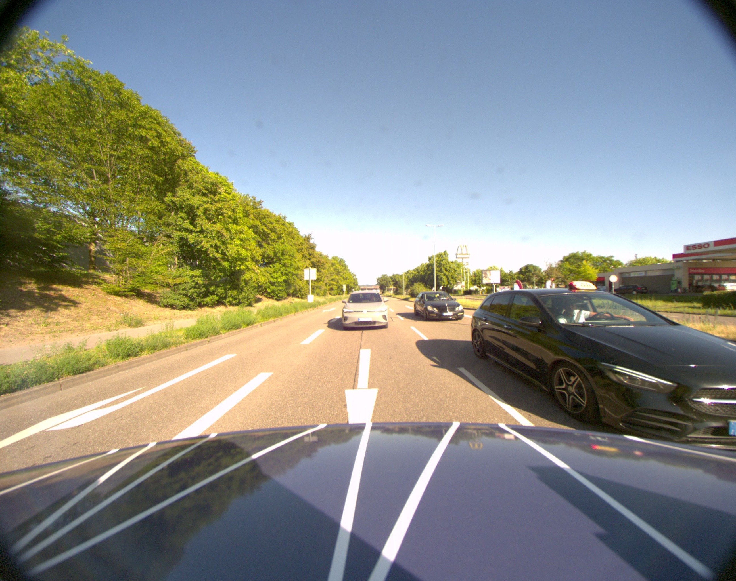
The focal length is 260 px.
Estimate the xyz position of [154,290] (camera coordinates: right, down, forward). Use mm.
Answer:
(-10613, -124, 12791)

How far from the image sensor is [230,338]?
9899mm

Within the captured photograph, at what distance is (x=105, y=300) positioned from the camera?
39.9ft

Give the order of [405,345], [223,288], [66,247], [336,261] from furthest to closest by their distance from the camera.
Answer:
[336,261], [223,288], [66,247], [405,345]

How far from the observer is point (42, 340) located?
308 inches

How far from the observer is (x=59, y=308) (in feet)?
33.0

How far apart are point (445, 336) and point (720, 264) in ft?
167

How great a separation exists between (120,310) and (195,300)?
3386 millimetres

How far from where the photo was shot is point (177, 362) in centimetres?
677

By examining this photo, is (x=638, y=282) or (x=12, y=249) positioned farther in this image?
(x=638, y=282)

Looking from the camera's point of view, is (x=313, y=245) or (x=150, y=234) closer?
(x=150, y=234)

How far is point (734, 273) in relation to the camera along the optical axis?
114 ft

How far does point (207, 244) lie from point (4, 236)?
6.32 m

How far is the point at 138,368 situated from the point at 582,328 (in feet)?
30.3

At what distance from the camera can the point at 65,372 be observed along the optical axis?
4731mm

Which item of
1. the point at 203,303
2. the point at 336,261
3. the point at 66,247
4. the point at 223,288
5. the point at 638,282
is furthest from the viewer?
the point at 336,261

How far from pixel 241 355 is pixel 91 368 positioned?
2930 millimetres

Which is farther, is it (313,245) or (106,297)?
(313,245)

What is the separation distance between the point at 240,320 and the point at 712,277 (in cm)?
5699

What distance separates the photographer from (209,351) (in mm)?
8093

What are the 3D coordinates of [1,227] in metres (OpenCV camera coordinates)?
(-13.59, -2.42, 9.55)

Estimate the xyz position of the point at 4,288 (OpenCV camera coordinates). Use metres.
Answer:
(-13.61, -0.18, 9.63)

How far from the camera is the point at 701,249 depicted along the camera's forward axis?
27104 millimetres
